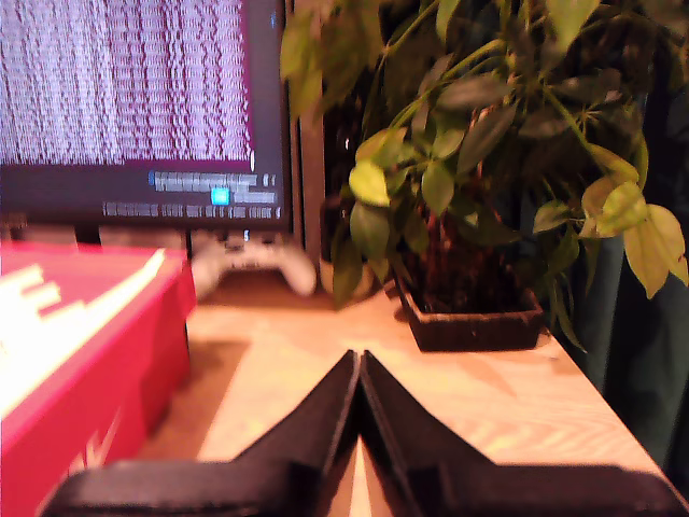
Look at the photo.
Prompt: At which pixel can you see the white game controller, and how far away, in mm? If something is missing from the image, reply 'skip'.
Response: (253, 262), 606 mm

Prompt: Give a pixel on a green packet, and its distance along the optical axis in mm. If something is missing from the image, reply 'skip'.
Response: skip

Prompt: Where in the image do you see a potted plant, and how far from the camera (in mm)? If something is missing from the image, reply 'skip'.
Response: (474, 215), 446 mm

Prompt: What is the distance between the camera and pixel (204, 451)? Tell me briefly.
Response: Approximately 359 mm.

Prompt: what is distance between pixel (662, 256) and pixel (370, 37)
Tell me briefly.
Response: Straight line: 327 mm.

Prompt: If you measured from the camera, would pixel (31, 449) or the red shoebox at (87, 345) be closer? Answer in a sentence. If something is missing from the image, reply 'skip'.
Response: Pixel (31, 449) sits closer.

